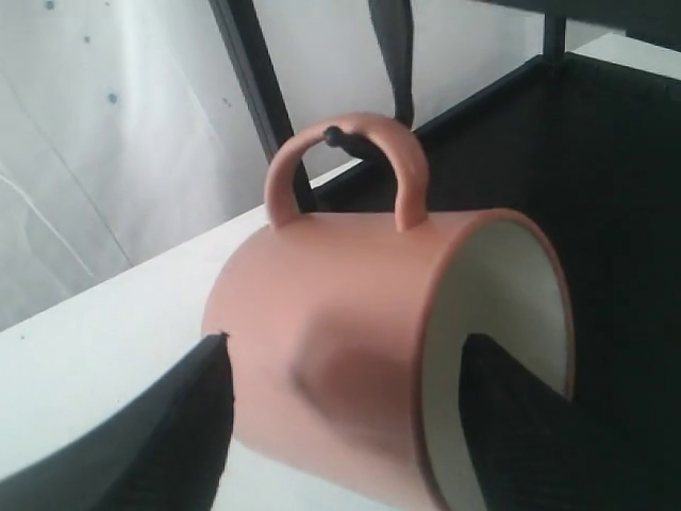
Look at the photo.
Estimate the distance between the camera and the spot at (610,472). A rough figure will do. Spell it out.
Seven centimetres
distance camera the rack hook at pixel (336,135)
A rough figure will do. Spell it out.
Thirteen centimetres
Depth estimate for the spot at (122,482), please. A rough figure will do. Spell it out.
Six centimetres
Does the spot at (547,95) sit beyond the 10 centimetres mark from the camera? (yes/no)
Yes
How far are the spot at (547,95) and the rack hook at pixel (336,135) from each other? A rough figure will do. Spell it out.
Twenty-eight centimetres
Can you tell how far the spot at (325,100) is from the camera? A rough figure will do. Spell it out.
Sixty-eight centimetres
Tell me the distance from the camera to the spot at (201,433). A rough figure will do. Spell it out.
Ten centimetres
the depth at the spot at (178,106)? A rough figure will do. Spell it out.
Sixty-one centimetres
